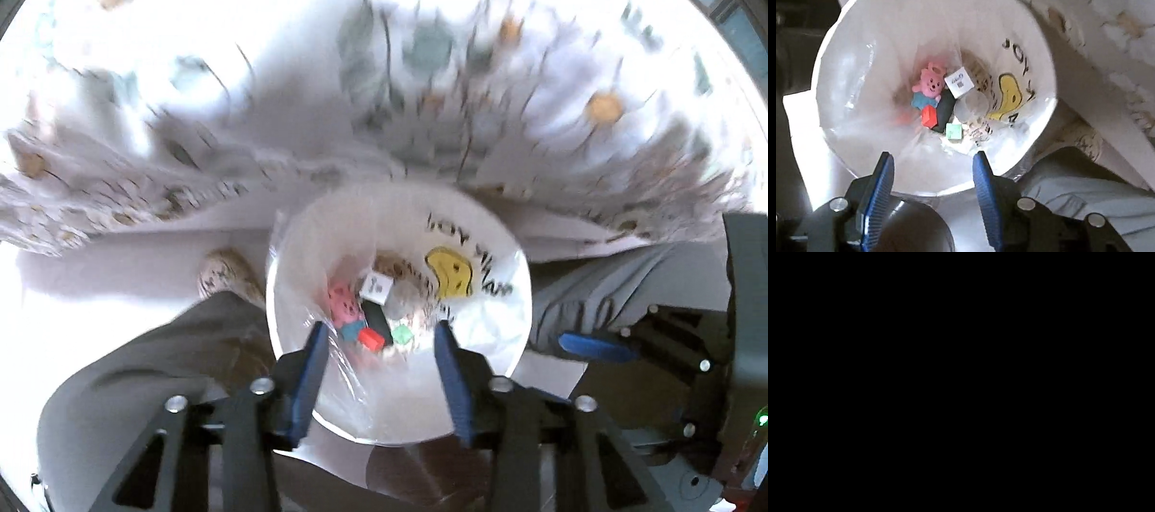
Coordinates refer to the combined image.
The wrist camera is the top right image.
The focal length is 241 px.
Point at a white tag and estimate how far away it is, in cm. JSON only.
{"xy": [959, 82], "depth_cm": 43.9}
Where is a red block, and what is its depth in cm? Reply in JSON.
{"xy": [928, 117], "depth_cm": 45.4}
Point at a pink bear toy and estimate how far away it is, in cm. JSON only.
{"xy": [930, 84], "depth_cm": 47.2}
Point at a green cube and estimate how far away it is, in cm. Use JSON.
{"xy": [954, 132], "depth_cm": 44.9}
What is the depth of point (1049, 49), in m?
0.208
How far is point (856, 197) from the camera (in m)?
0.079
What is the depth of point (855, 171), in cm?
21.9
